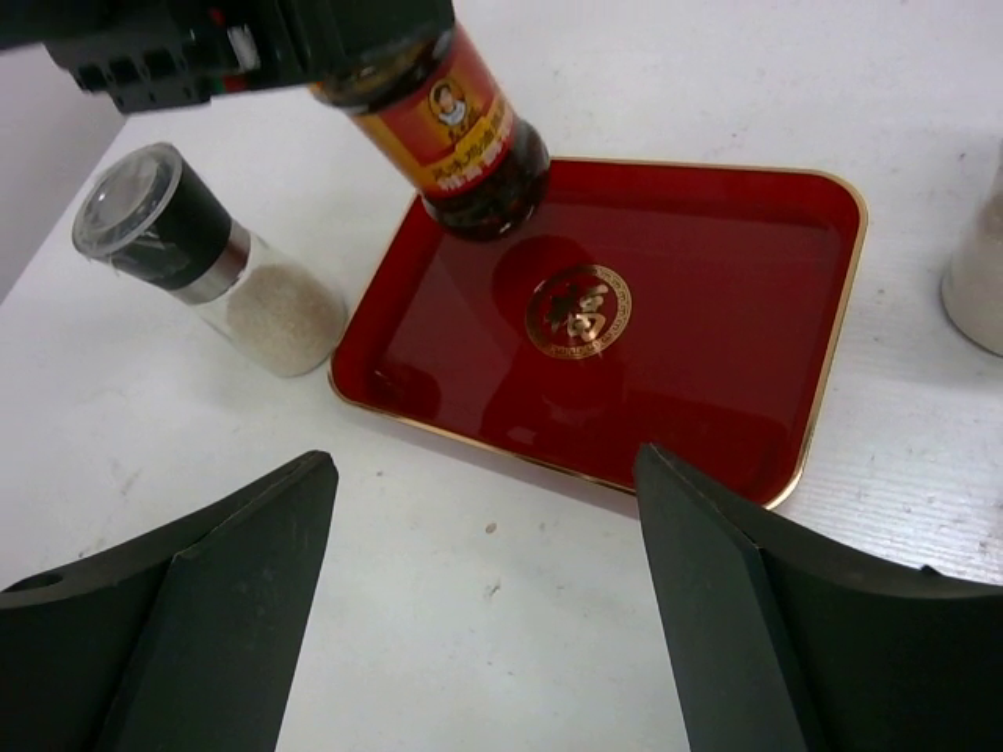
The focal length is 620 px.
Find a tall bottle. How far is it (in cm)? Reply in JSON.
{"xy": [430, 102], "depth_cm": 22.9}
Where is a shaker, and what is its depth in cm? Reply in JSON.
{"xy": [151, 220], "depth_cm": 25.8}
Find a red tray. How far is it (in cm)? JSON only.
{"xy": [663, 309], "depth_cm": 29.6}
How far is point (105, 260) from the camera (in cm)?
26.5
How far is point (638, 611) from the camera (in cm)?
24.5
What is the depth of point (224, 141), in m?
0.518
